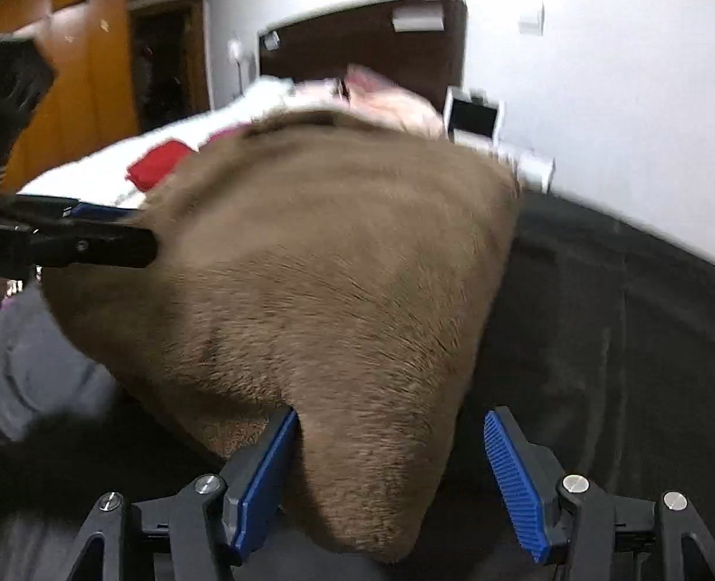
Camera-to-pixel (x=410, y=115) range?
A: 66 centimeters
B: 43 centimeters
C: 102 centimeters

C

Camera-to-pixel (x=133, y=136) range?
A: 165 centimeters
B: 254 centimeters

B

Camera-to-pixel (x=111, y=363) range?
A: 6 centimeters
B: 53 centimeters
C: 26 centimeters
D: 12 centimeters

D

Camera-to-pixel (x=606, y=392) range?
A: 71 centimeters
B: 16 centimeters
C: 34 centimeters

B

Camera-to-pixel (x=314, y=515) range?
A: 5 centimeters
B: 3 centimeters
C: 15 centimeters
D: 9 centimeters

D

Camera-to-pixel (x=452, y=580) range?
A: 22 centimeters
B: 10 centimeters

B

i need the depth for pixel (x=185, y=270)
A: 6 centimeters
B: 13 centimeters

B

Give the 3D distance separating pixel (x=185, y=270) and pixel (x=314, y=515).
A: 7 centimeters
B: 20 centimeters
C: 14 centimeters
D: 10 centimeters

D

